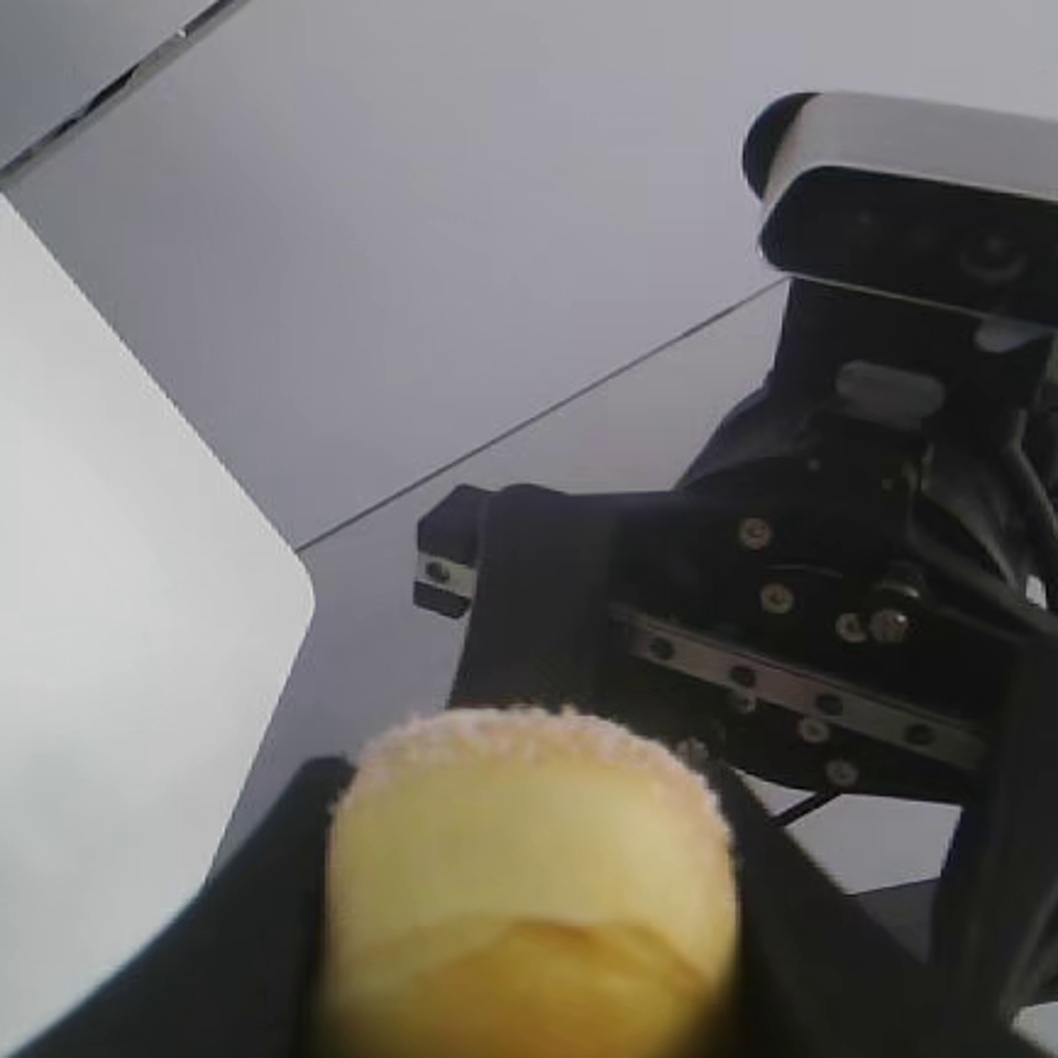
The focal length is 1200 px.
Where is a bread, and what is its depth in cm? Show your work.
Position in the image: (531, 946)
Endpoints: (328, 935), (736, 935)
Size in pixels = 736 - 328 = 408 px
Physical size ≈ 2.9 cm
Distance from the camera = focal length * physical size / size in pixels = 1200 * 2.9 / 408 = 8.5 cm
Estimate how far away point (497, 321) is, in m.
0.851
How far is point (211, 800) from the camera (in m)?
0.564
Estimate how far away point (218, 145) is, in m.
0.783
